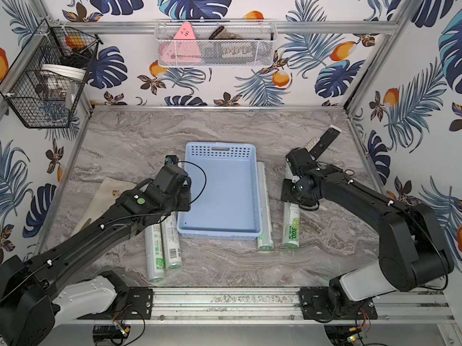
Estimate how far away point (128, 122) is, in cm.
118.2
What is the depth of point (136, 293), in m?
0.780
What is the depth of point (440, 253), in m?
0.461
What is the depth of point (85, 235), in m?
0.484
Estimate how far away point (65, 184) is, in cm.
104.2
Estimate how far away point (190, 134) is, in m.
1.149
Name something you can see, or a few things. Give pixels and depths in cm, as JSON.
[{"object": "pink triangular item", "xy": [183, 49], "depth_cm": 88.5}]
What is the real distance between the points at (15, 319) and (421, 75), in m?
1.156
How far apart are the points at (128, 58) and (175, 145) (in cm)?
39.1
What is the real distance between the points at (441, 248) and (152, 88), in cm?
105.8
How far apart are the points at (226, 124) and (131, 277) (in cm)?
67.4
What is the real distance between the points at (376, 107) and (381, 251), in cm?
78.7
